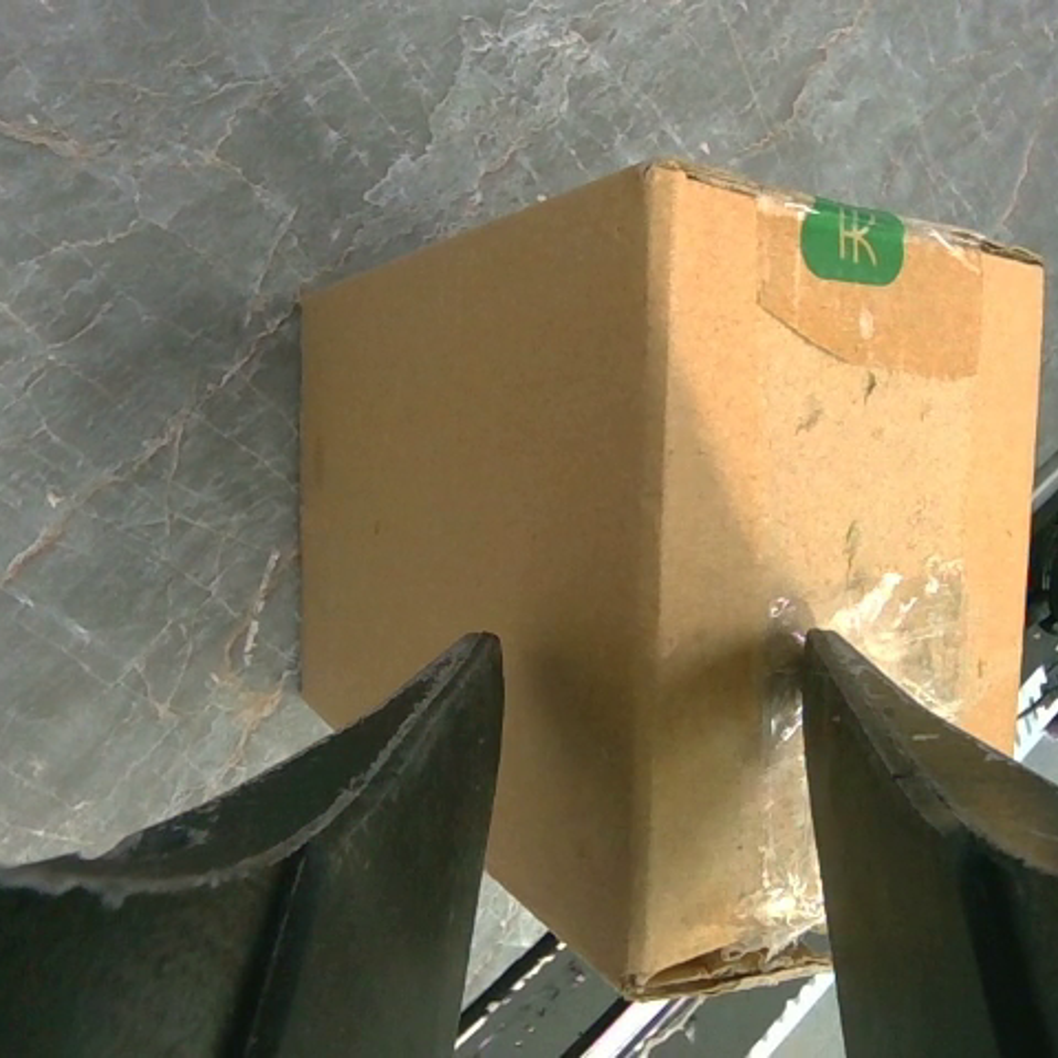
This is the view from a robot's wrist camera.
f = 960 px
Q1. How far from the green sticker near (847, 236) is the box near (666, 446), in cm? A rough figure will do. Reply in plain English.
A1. About 5 cm apart.

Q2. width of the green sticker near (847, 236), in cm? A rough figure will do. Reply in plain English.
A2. It's about 1 cm across.

